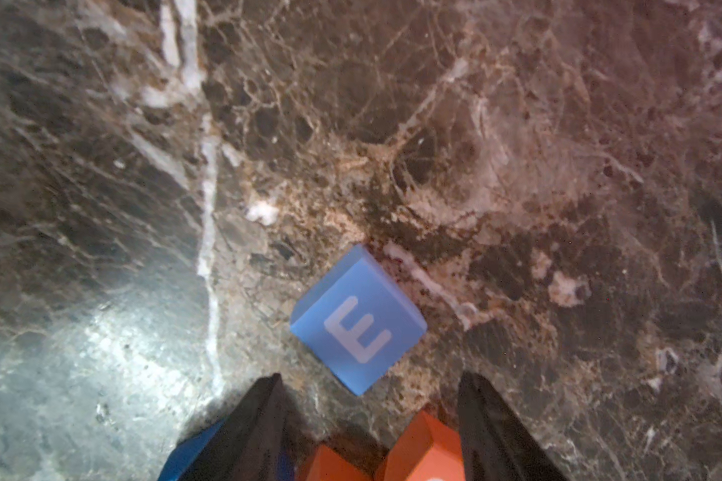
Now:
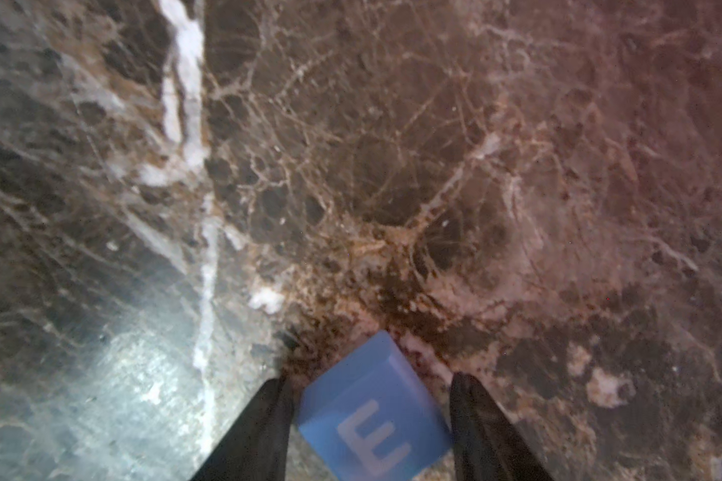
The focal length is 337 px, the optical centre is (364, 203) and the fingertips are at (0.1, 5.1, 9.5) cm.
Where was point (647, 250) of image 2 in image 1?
[599, 165]
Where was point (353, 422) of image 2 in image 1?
[338, 316]
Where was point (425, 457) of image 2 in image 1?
[404, 343]
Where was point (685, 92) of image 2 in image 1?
[630, 20]
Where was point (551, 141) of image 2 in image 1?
[513, 65]
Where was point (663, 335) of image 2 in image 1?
[614, 241]
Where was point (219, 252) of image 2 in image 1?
[217, 169]
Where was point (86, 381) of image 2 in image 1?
[100, 290]
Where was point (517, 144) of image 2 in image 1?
[483, 68]
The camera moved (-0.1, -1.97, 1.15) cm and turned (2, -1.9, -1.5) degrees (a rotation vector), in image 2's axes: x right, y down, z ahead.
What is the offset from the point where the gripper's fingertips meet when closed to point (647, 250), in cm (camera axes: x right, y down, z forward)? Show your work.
Same point in image 1: (599, 165)
Lens distortion: small
With the camera's turn undone = (599, 165) rotated by (-2, 1.9, 1.5) degrees = (616, 183)
Shift in y = 183 - 250 = -67 px
Pixels from centre = 183 - 203 = -20 px
Depth = (focal length * move down - pixels from centre * move ahead) / shift = (337 * (-1.97) - (-20) * 1.15) / (-67) = (-663.89 - (-23)) / (-67) = -640.89 / (-67) = 9.6 cm
Right of the camera = (x - centre x) * depth / focal length = (647 - 364) * 9.6 / 337 = 8.1 cm
Down from the camera = (y - centre y) * depth / focal length = (250 - 203) * 9.6 / 337 = 1.3 cm
Offset = (right, down, depth) - fingertips = (8.1, 1.3, 9.6) - (0.1, 5.1, 9.5) = (8.0, -3.8, 0.1) cm
Would the fingertips close on that exact spot? no
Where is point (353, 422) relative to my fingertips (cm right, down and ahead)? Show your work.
Same point in image 1: (338, 316)
Lens distortion: small
With the camera's turn undone = (338, 316) rotated by (-2, 1.9, 1.5) degrees = (346, 328)
Shift in y = 328 - 422 = -94 px
Pixels from centre = 328 - 203 = 125 px
Depth = (focal length * move down - pixels from centre * move ahead) / shift = (337 * (-1.97) - 125 * 1.15) / (-94) = (-663.89 - 143.75) / (-94) = -807.64 / (-94) = 8.6 cm
Right of the camera: about -0.3 cm
Down from the camera: about 5.2 cm
Offset = (right, down, depth) - fingertips = (-0.3, 5.2, 8.6) - (0.1, 5.1, 9.5) = (-0.4, 0.1, -0.9) cm
Would the fingertips close on that exact spot? yes
